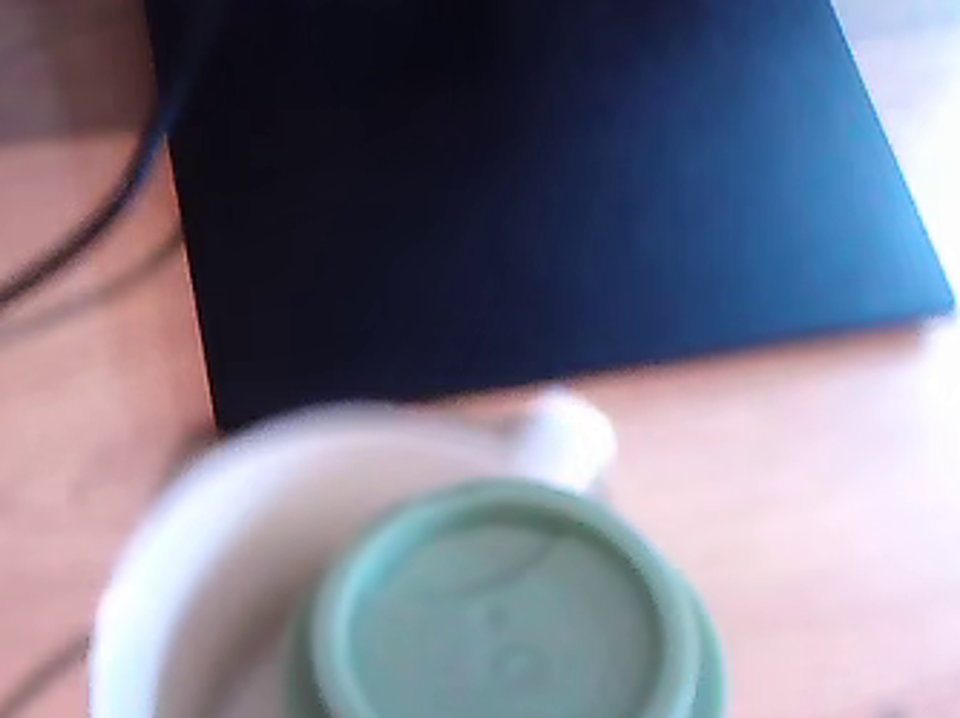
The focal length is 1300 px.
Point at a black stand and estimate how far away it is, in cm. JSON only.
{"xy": [553, 142], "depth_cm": 33.1}
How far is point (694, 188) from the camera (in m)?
0.33
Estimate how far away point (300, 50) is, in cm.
33.7
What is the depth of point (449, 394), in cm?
30.0
